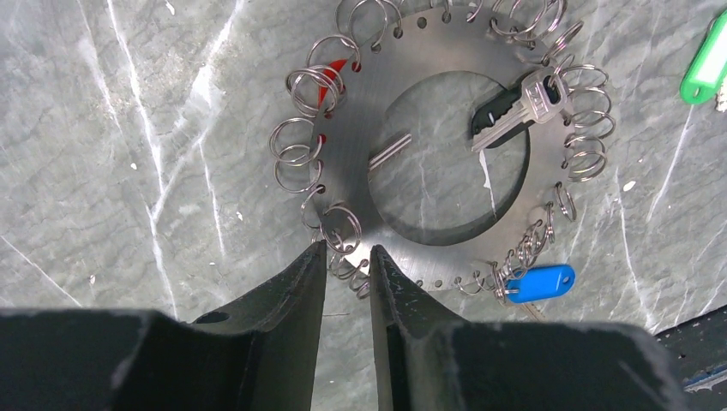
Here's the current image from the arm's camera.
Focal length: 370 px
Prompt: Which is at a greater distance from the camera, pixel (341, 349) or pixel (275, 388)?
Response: Pixel (341, 349)

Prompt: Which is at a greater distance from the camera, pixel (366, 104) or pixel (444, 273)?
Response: Pixel (444, 273)

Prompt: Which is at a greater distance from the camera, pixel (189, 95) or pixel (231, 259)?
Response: Pixel (231, 259)

